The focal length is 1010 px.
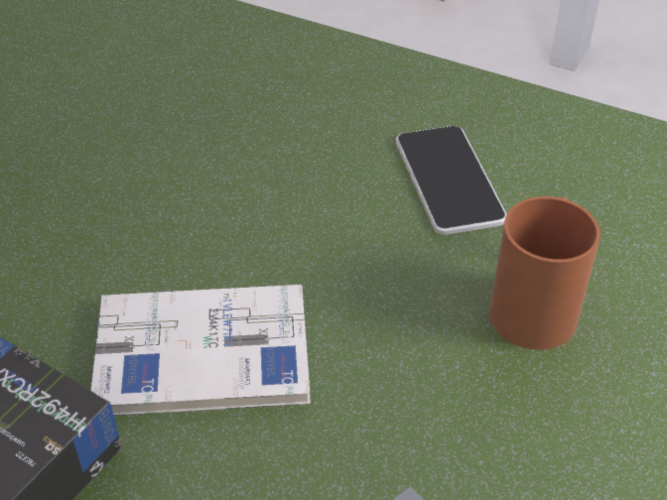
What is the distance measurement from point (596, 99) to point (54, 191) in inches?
76.89

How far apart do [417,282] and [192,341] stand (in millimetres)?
220

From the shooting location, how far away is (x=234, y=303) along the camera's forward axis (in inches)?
36.01

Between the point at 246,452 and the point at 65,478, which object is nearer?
the point at 65,478

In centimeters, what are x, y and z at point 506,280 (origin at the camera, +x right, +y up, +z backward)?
(14.7, -2.6, -86.3)

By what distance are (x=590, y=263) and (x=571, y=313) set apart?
57mm

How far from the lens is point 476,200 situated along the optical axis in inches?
40.23

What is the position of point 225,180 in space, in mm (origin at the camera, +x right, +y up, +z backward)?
(-112, 73, -1056)

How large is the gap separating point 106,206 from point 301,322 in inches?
10.31

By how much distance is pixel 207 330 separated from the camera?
0.892m

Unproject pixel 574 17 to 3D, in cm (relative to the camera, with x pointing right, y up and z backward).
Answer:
(63.4, 61.3, -267.5)

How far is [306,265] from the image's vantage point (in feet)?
3.179

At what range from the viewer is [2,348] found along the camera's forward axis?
0.814m

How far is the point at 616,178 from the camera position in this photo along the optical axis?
3.476 ft

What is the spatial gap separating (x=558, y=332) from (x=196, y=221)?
1.215ft

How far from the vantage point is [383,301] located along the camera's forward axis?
937mm

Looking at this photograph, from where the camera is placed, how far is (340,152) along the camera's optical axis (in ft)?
3.570

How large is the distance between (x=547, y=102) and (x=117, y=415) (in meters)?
0.604

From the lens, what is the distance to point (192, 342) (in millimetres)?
882
